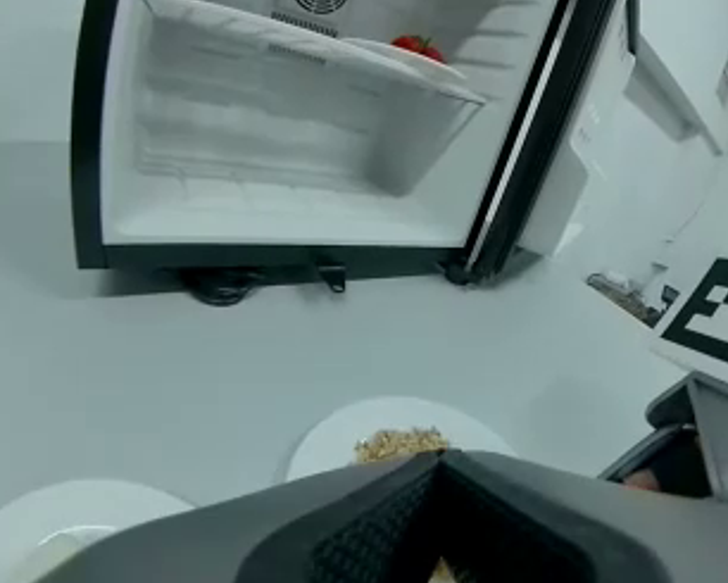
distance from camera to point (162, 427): 8.3in
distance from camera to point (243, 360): 10.8in
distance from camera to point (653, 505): 2.2in
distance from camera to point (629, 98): 48.3in
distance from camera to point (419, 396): 11.0in
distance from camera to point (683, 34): 36.8in
